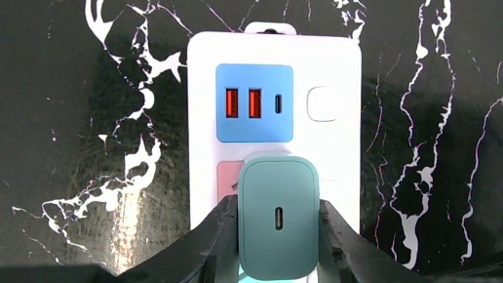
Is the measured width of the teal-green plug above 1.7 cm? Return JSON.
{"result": true}
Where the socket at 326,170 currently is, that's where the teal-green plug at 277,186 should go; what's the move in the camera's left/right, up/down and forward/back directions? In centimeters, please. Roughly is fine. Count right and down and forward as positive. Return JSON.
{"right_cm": 2, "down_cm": 0, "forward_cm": 5}
